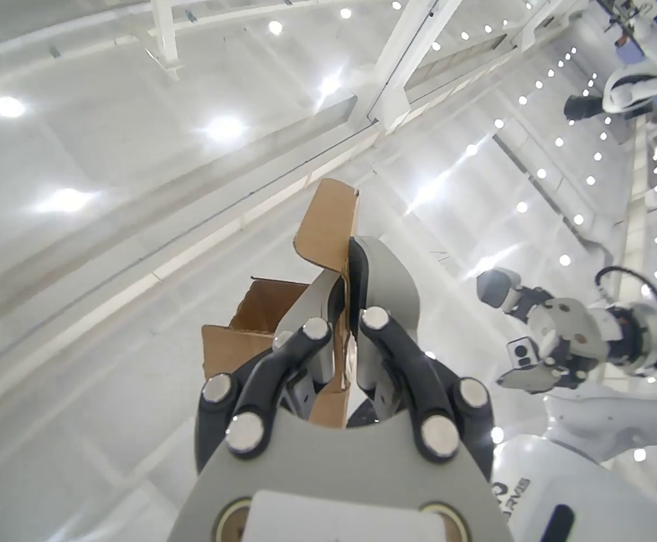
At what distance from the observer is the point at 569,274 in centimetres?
410.6

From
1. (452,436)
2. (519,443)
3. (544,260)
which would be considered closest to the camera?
(452,436)

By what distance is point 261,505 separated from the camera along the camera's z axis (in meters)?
0.049

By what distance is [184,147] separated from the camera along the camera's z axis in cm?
367.6

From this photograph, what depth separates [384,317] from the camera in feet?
0.279

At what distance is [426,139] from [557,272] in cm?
320.7

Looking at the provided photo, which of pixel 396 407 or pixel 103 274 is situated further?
pixel 103 274

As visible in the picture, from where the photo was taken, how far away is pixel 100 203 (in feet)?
10.879

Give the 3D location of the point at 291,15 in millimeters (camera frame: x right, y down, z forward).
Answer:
(-680, -4786, 4438)

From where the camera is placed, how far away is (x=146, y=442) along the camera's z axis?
10.379 feet

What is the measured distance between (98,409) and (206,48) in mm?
5370

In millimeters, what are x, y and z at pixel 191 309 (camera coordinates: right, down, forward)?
(-1776, 509, 3597)

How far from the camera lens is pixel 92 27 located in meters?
3.065

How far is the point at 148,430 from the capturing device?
125.82 inches

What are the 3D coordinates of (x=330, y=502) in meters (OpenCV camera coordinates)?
(0.001, 0.042, 0.049)

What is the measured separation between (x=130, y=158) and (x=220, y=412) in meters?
4.525

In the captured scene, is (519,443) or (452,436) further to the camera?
(519,443)

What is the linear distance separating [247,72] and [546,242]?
579.5cm

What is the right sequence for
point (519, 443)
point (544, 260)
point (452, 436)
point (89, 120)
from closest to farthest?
1. point (452, 436)
2. point (519, 443)
3. point (89, 120)
4. point (544, 260)

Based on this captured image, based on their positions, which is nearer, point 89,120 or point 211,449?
point 211,449

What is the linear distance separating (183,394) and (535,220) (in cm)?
599.6

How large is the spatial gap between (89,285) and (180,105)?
2805 mm

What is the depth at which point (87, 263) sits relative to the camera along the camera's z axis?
3.376m
